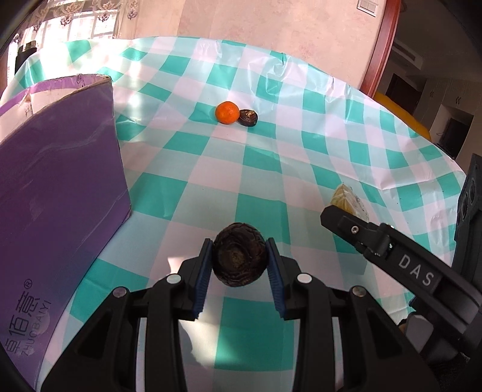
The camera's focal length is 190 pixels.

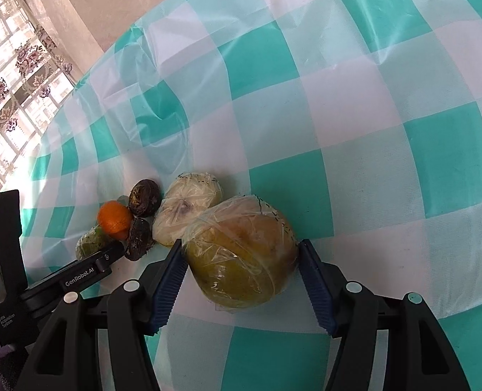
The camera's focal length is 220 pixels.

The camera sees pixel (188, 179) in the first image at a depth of 0.20m.
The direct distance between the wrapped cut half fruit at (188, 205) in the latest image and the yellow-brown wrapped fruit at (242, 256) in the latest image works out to 0.08m.
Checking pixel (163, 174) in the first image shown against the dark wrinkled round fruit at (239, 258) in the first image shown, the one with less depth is the dark wrinkled round fruit at (239, 258) in the first image shown.
